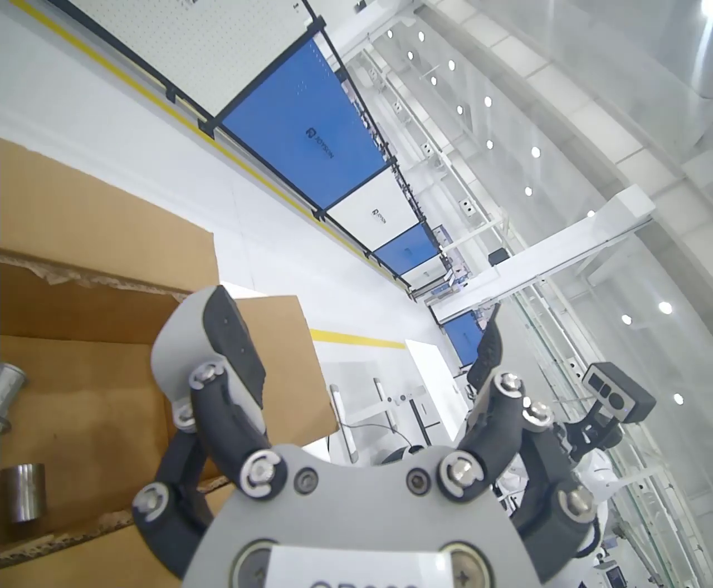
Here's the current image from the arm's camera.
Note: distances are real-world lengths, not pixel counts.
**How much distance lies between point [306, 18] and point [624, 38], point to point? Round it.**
Approximately 4.2 metres.

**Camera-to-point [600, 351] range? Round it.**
Approximately 5.1 metres.

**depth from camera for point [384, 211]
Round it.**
Approximately 3.5 metres.

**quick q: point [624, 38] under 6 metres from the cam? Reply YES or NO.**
YES.

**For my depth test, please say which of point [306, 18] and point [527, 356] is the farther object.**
Point [306, 18].

